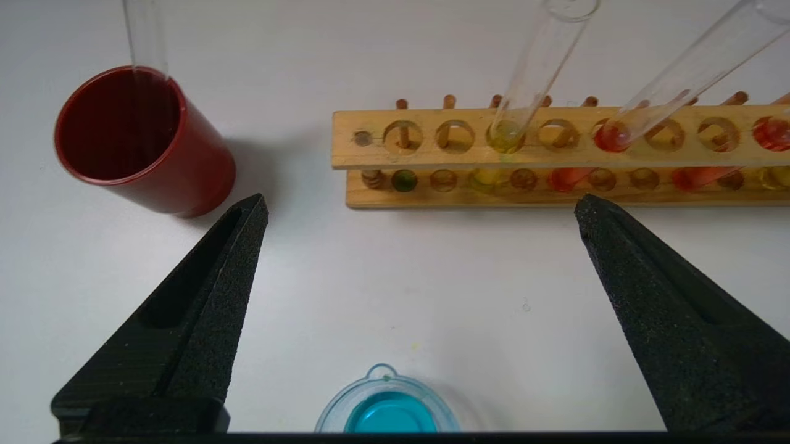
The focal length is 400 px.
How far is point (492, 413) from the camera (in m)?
0.268
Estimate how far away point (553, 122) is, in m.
0.236
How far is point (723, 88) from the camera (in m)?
0.331
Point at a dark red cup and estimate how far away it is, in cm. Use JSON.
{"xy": [139, 139], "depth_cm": 29.8}
